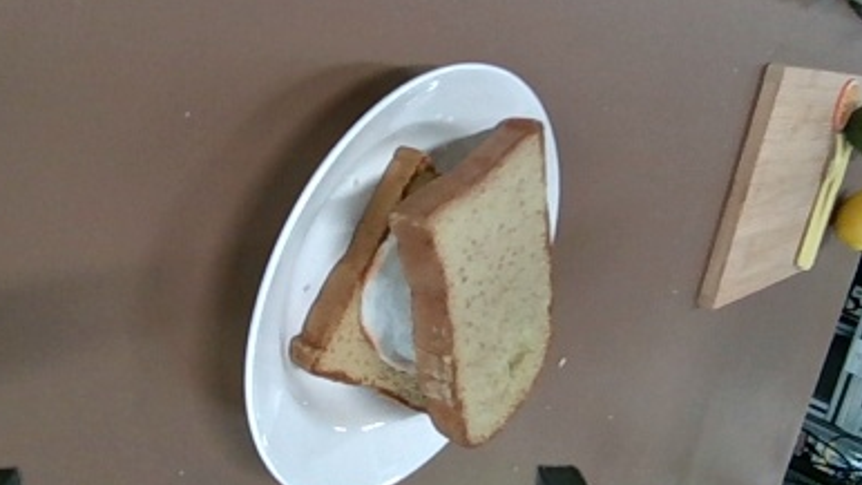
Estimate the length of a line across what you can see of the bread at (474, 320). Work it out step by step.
True size ≈ 13.6 cm
Endpoints: (466, 157), (481, 440)
Size in the image = sqrt((481 - 466)^2 + (440 - 157)^2) = 283 px
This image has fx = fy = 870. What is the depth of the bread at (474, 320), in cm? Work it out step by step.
Distance = focal length * true size / size in the image = 870 * 13.6 / 283 = 41.8 cm
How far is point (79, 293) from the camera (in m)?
0.314
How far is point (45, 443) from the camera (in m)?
0.321
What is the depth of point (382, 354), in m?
0.414
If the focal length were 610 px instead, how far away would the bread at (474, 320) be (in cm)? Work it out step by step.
Distance = focal length * true size / size in the image = 610 * 13.6 / 283 = 29.3 cm
